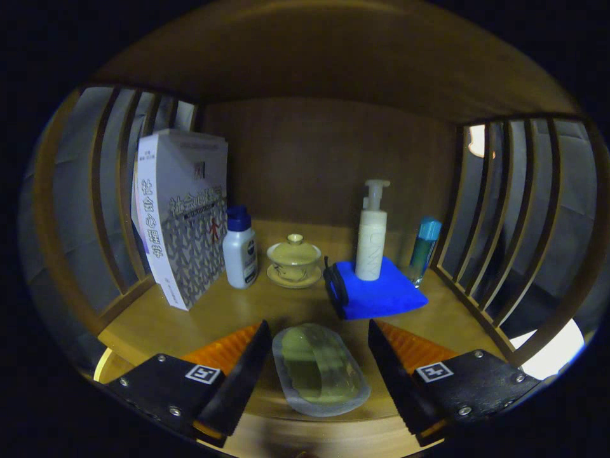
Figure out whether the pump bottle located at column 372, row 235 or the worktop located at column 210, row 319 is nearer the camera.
worktop
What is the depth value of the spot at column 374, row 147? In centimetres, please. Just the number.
33.7
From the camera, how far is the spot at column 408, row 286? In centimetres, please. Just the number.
29.2
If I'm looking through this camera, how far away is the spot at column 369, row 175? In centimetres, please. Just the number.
35.7
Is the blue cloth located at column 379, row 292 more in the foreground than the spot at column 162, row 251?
no
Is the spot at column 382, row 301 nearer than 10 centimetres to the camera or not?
no
